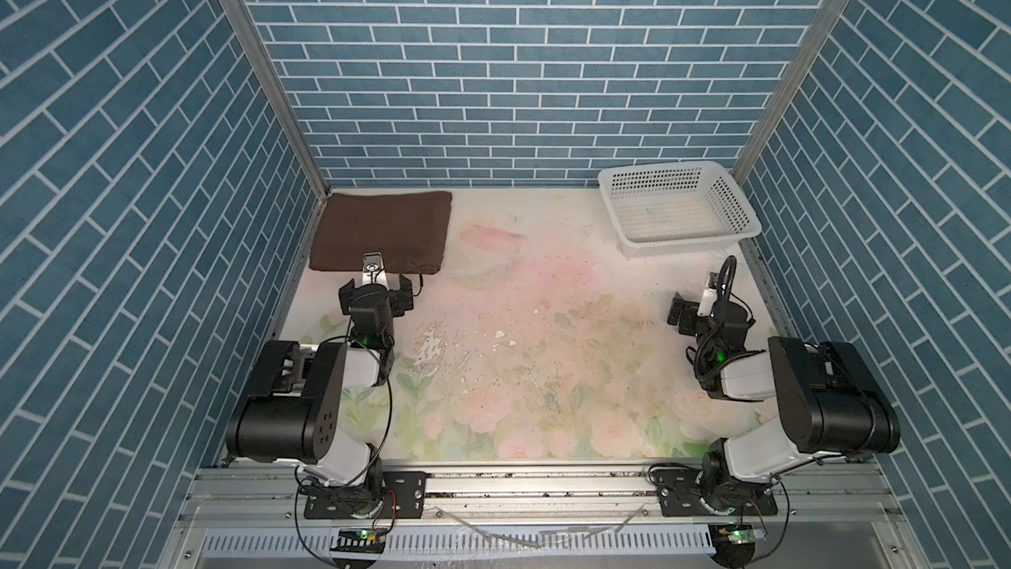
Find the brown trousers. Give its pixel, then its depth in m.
(410, 231), 1.119 m
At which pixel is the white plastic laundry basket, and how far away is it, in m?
(653, 209), 1.188 m
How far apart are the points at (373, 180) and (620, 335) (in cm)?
81.1
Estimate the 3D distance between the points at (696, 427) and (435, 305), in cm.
60.3
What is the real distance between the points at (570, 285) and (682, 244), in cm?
28.4
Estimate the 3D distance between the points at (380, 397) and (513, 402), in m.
0.27
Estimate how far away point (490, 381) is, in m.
0.88
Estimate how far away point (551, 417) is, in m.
0.84
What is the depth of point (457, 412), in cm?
85.1
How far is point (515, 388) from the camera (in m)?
0.88
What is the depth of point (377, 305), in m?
0.72
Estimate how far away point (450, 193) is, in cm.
120.0
